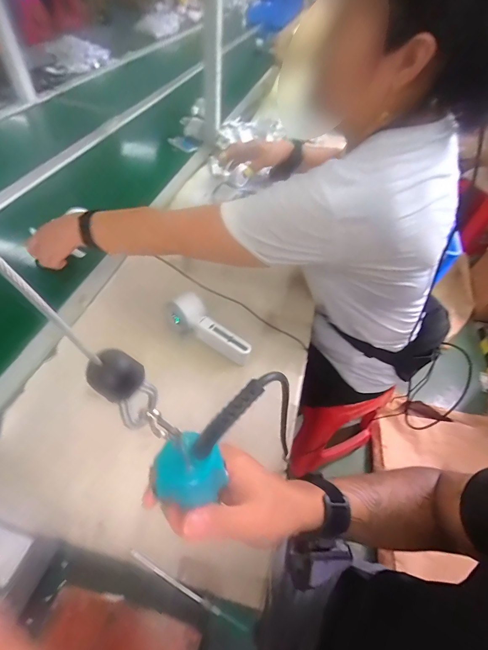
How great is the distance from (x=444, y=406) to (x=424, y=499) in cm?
109.2

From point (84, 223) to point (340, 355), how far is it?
0.549 meters

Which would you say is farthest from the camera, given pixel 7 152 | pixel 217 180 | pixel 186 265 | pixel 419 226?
pixel 7 152

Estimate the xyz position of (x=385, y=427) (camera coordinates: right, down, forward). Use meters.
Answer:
(0.515, 0.374, 1.152)

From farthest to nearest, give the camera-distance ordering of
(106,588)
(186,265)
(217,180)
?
(217,180) → (186,265) → (106,588)

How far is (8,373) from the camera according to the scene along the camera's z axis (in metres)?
0.473

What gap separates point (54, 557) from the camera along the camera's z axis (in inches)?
13.66

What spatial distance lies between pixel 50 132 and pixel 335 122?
1.225 metres

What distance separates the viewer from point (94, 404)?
0.451 metres

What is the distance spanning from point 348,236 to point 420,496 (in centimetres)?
33.1

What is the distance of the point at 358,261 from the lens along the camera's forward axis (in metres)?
0.479

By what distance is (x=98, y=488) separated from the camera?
1.282 feet

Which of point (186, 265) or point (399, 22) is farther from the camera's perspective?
point (186, 265)

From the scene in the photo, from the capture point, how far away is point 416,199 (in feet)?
1.416

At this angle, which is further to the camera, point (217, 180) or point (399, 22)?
point (217, 180)

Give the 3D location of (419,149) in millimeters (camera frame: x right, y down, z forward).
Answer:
(231, -231, 416)

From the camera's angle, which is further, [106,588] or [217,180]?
[217,180]

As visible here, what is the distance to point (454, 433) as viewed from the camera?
1.177m

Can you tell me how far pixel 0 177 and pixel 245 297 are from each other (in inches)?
55.30

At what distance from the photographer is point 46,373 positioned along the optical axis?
0.469 meters

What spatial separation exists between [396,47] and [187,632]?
0.672 m

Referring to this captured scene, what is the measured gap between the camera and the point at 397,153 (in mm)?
404

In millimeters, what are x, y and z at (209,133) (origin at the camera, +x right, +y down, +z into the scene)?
(-109, -608, 1001)
